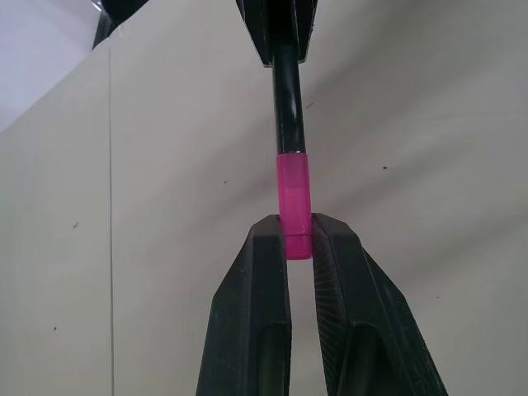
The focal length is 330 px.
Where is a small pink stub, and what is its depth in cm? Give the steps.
Position in the image: (292, 165)
Endpoints: (292, 154), (297, 259)
Size in pixels = sqrt((297 - 292)**2 + (259 - 154)**2) = 105 px
True size ~ 3.2 cm
Depth = focal length * true size / size in pixels = 330 * 3.2 / 105 = 10.1 cm
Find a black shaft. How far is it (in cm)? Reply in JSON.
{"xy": [286, 86], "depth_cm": 10.9}
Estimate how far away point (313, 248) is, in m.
0.095
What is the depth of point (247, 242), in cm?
8.0
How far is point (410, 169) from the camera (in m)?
0.175
